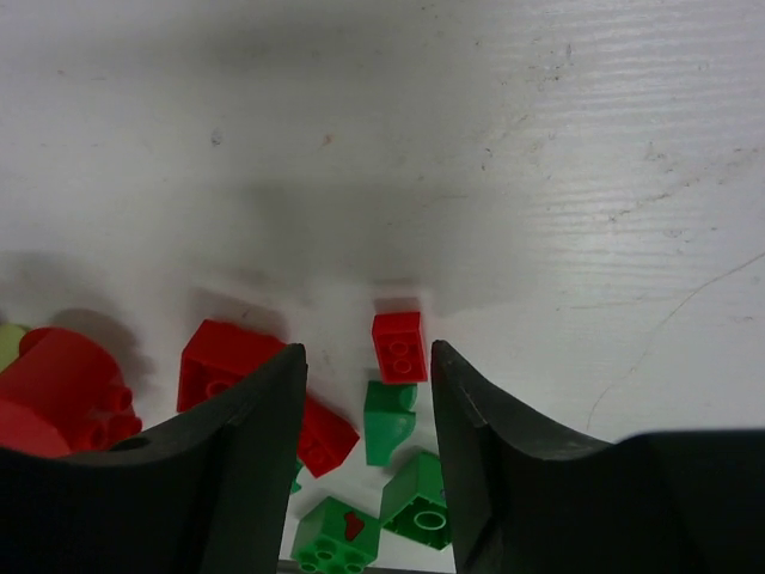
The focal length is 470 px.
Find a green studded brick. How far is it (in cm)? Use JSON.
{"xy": [412, 508], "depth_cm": 19.5}
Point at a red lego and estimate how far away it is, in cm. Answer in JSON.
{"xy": [397, 331], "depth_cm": 15.6}
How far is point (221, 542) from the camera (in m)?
0.074
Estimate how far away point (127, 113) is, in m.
0.133
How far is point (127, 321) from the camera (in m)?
0.178
